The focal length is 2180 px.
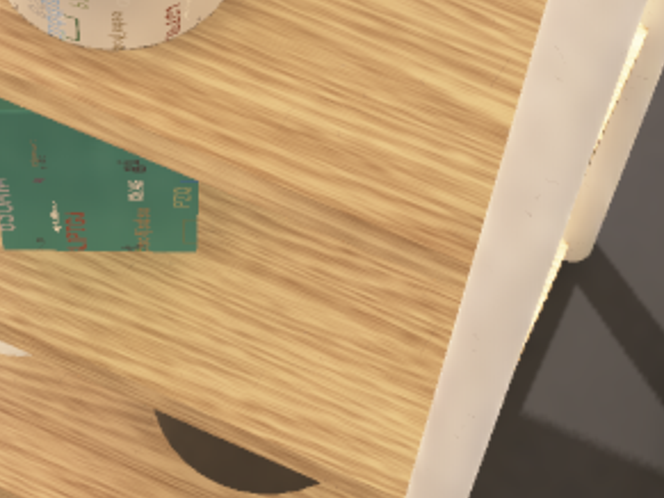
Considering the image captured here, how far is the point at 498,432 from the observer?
2.915 ft

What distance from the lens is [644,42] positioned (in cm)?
77.7

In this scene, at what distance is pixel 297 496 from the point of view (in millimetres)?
854

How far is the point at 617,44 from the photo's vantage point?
1.398 ft

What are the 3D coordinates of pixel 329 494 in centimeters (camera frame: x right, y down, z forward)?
(-0.1, 9.6, 85.5)

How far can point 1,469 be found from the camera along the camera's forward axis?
2.788 feet

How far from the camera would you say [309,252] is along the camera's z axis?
71.9 cm

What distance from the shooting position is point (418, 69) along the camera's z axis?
56.2 cm

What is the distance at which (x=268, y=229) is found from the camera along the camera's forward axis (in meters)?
0.722

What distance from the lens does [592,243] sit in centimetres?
91.8
